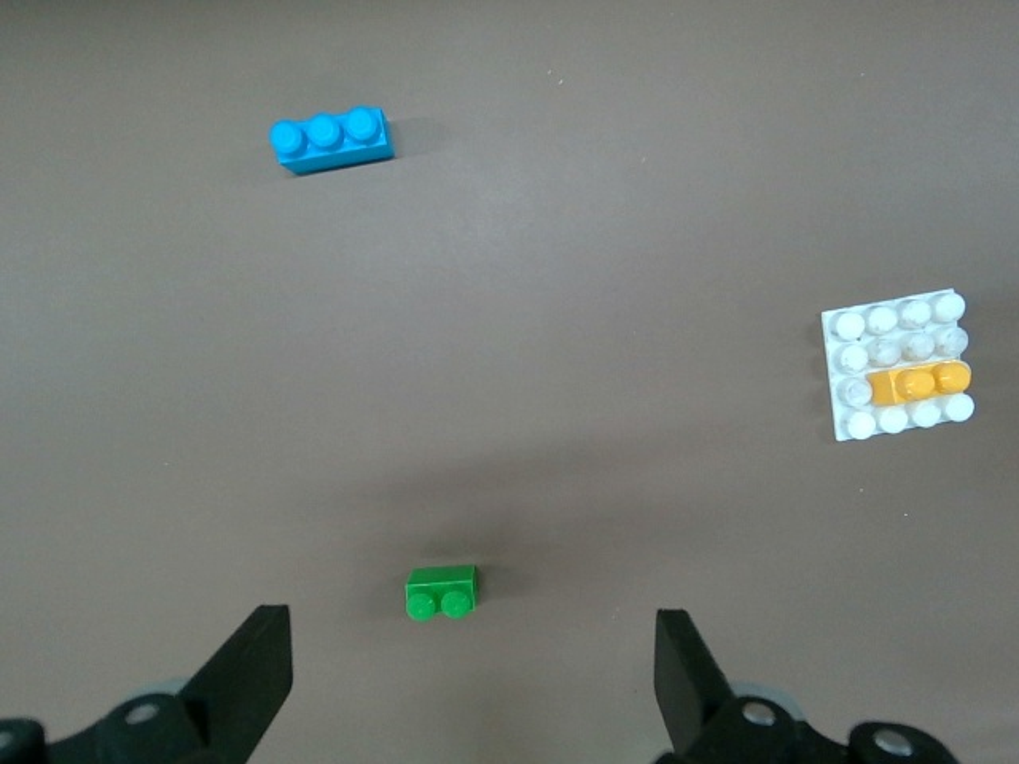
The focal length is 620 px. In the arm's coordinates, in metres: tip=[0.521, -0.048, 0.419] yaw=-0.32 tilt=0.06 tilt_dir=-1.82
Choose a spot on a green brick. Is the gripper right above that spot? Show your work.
Green brick: pixel (437, 589)
Spot straight below the gripper: (502, 389)
Gap right in the picture ≈ -0.062 m
Gap up in the picture ≈ -0.176 m
Picture right, in the arm's axes = (cos(yaw), sin(yaw)) = (cos(-0.32), sin(-0.32)) = (0.949, -0.315)
Picture up, in the arm's axes = (-sin(yaw), cos(yaw)) = (0.315, 0.949)
Move = gap right × picture right + gap up × picture up = -0.062 × (0.949, -0.315) + (-0.176) × (0.315, 0.949) = (-0.114, -0.147) m
Goal = tip + move = (0.521, -0.048) + (-0.114, -0.147) = (0.407, -0.195) m
Distance to move = √((-0.114)² + (-0.147)²) = 0.186 m
Lined up (within 0.02 m)? 0.186 ≥ 0.02, so no
